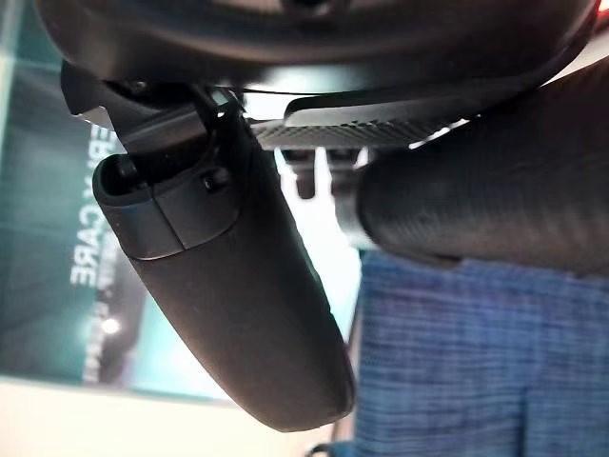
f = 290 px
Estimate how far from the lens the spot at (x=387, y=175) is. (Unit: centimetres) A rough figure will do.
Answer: 7 centimetres.
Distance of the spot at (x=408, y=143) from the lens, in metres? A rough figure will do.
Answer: 0.07 metres.
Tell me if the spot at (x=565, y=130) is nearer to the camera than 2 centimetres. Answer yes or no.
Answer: No.
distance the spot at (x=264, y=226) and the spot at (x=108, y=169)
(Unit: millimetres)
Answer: 35 millimetres.
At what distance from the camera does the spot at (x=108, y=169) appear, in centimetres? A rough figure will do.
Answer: 6 centimetres.
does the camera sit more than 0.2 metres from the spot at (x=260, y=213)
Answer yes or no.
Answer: No.
